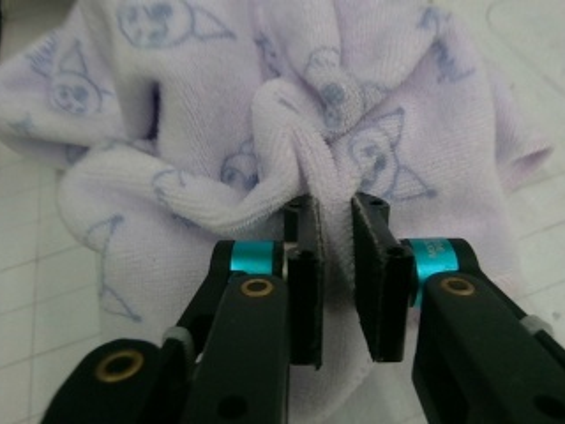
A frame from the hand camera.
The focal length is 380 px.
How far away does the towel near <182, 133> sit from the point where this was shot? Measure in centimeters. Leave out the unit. 11.9
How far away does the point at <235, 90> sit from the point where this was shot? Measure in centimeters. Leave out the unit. 12.3
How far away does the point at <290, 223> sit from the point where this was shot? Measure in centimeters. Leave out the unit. 9.4
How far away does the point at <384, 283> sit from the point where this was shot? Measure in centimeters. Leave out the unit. 7.7
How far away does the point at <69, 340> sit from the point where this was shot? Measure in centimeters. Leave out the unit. 13.1
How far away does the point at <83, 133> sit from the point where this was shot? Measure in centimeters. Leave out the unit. 13.6
